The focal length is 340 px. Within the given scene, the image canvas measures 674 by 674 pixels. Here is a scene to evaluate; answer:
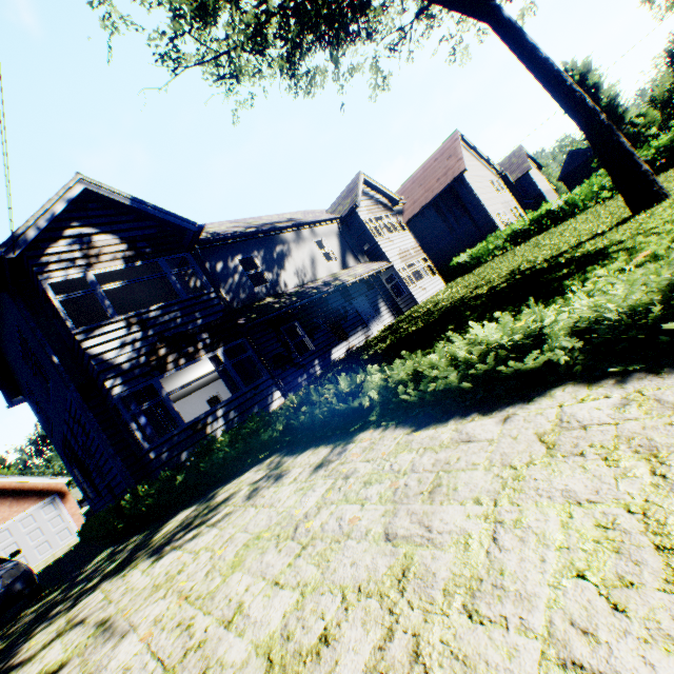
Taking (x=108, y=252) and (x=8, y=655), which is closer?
(x=8, y=655)

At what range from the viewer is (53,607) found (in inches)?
213

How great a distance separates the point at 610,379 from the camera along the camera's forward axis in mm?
2715

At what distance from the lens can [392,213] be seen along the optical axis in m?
22.0

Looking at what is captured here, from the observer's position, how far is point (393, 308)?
19469 millimetres

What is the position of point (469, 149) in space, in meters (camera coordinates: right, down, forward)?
(12.62, -17.95, 32.19)

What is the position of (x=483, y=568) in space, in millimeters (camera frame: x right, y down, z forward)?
(757, 1191, 1736)

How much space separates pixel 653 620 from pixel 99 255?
12.2 metres

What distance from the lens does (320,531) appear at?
288cm

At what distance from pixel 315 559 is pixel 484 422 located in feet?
6.13

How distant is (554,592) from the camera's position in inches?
57.1

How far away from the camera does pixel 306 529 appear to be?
3.04 meters

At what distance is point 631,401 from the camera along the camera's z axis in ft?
7.65

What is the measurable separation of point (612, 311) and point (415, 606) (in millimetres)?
2729

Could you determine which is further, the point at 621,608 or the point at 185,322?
the point at 185,322

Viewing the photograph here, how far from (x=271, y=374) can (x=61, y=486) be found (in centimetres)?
1944

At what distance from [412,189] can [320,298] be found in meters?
23.8

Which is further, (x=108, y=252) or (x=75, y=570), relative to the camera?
(x=108, y=252)

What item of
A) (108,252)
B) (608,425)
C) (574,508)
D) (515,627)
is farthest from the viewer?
(108,252)

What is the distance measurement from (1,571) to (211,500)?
619cm

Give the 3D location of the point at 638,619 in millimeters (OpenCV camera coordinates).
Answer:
(1089, 1020, 1216)

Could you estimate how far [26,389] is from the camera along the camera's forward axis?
1412cm

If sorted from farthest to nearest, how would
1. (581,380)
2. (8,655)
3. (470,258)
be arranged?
1. (470,258)
2. (8,655)
3. (581,380)
